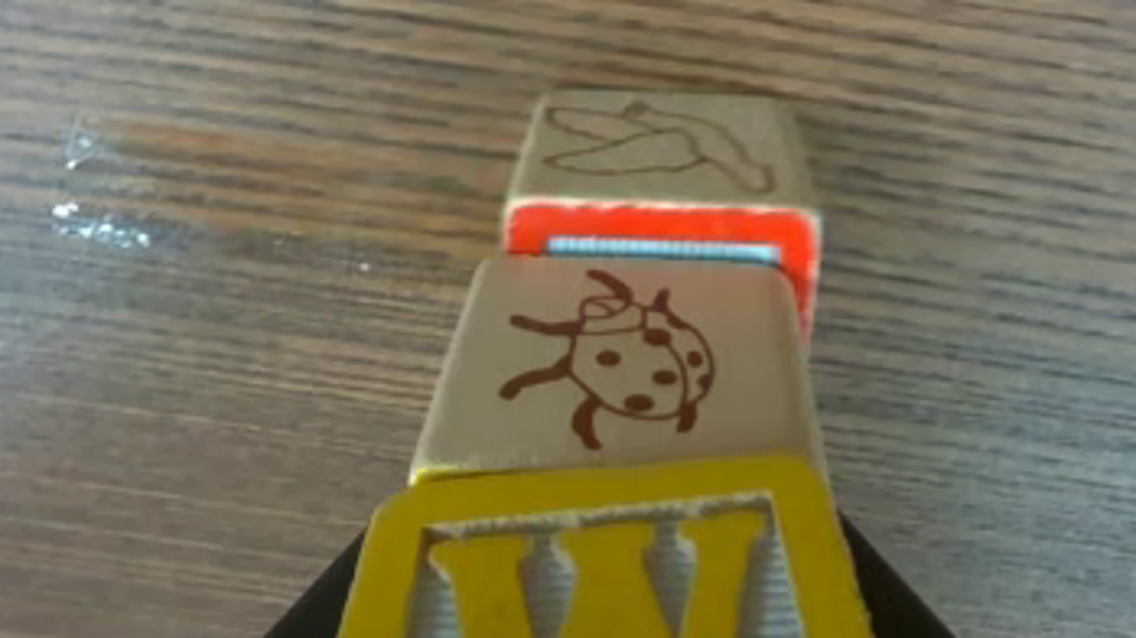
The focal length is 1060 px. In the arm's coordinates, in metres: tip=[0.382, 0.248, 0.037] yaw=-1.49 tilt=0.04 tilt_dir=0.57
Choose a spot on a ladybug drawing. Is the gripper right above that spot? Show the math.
Ladybug drawing: at (636, 362)
Where the gripper would land: (622, 299)
Error right in the picture ≈ 0.002 m
Error up in the picture ≈ 0.022 m, ignoring height (the point only appears below the landing spot because of the viewpoint)
Picture right, in the arm's axes = (cos(yaw), sin(yaw)) = (cos(-1.49), sin(-1.49)) = (0.081, -0.997)
Picture up, in the arm's axes = (-sin(yaw), cos(yaw)) = (0.997, 0.081)
Move = error right × picture right + error up × picture up = 0.002 × (0.081, -0.997) + 0.022 × (0.997, 0.081) = (0.022, 0.000) m
Goal = tip + move = (0.382, 0.248) + (0.022, 0.000) = (0.404, 0.248) m
Distance to move = √(0.022² + 0.000²) = 0.022 m
Lined up (within 0.02 m)? 0.022 ≥ 0.02, so no
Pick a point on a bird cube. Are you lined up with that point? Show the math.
Bird cube: at (659, 170)
Where the gripper would land: (622, 299)
Error right in the picture ≈ 0.004 m
Error up in the picture ≈ 0.029 m
Picture right, in the arm's axes = (cos(yaw), sin(yaw)) = (cos(-1.49), sin(-1.49)) = (0.081, -0.997)
Picture up, in the arm's axes = (-sin(yaw), cos(yaw)) = (0.997, 0.081)
Move = error right × picture right + error up × picture up = 0.004 × (0.081, -0.997) + 0.029 × (0.997, 0.081) = (0.029, -0.002) m
Goal = tip + move = (0.382, 0.248) + (0.029, -0.002) = (0.411, 0.246) m
Distance to move = √(0.029² + (-0.002)²) = 0.029 m
Lined up (within 0.02 m)? 0.029 ≥ 0.02, so no
